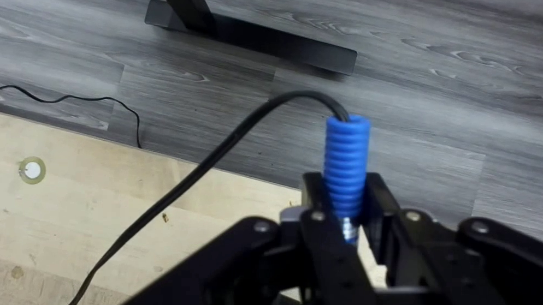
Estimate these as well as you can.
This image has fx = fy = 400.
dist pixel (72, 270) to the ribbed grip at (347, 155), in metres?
approximately 0.34 m
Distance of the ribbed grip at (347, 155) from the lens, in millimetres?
approximately 155 mm
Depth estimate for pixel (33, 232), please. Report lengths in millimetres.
approximately 386 mm
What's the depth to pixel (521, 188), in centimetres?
approximately 128 cm
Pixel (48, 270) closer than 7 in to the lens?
no
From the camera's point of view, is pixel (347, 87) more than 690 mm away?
yes
